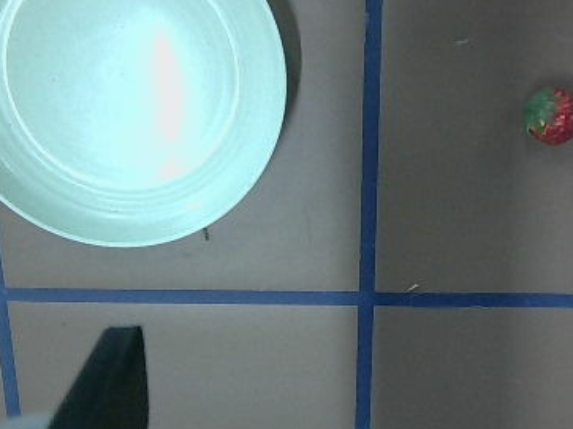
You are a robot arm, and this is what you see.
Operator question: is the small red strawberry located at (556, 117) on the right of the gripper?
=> yes
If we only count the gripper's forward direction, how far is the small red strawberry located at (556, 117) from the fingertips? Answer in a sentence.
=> The small red strawberry located at (556, 117) lies ahead of the gripper tips, along the gripper axis, by 25.7 centimetres.
